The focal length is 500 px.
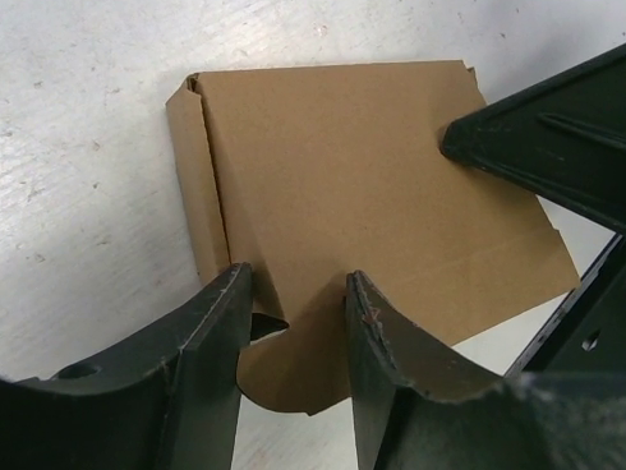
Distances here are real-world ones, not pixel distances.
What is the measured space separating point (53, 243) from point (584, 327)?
285 millimetres

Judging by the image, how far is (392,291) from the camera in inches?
6.44

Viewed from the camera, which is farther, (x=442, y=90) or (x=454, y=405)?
(x=442, y=90)

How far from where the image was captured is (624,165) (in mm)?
157

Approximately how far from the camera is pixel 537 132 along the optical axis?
17.0cm

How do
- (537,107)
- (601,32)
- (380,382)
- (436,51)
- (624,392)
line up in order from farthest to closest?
(601,32), (436,51), (537,107), (380,382), (624,392)

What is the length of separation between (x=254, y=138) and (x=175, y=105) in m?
0.030

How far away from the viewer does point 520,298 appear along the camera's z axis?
0.187m

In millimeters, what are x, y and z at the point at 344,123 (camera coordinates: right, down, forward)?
(11, -39, 174)

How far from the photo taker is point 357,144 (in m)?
0.174

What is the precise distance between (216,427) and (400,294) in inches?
3.09

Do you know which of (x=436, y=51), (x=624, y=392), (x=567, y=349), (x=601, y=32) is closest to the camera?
(x=624, y=392)

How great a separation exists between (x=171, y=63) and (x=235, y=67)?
0.96 inches

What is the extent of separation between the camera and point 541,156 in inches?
6.72

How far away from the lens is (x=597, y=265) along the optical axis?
30.6 centimetres

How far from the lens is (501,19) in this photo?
266mm

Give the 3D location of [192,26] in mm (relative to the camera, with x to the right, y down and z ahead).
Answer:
(-44, -76, 180)

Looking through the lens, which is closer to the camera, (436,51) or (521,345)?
(436,51)

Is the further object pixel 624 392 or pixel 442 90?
pixel 442 90

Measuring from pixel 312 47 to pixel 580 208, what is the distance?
0.119 metres

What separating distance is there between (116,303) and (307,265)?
2.56 inches

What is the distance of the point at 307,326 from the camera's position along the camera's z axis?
148 millimetres

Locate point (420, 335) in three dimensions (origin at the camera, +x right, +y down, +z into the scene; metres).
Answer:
(0.020, 0.019, 0.094)
